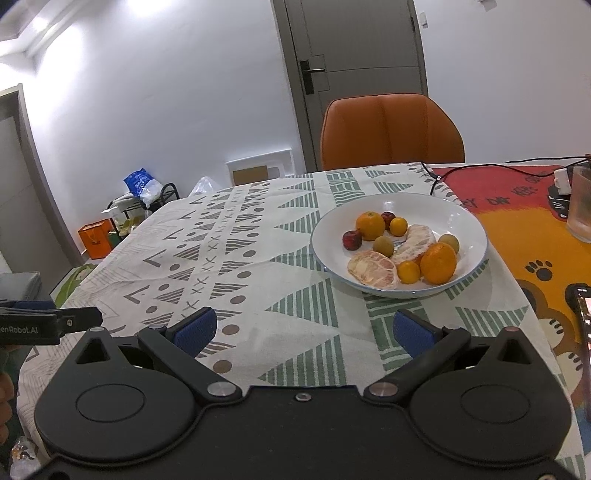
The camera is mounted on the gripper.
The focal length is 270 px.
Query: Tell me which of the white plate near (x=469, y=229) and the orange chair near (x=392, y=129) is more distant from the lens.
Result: the orange chair
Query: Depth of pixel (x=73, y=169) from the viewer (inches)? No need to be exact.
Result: about 72 in
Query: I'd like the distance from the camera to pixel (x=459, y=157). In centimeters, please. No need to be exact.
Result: about 75 cm
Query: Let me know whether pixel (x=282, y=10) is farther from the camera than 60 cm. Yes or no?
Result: yes
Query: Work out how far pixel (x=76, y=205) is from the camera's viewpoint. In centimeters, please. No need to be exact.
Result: about 201 cm
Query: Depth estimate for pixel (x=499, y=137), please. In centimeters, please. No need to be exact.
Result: about 87 cm
